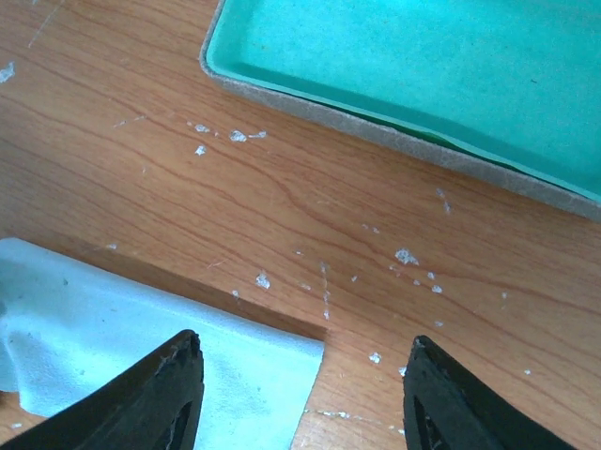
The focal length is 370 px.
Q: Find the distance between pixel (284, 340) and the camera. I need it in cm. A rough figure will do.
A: That's 14 centimeters.
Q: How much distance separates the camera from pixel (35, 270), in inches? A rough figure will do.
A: 6 inches.
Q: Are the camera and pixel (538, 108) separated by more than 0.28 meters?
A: no
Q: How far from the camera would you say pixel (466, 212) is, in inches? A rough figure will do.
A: About 5 inches.
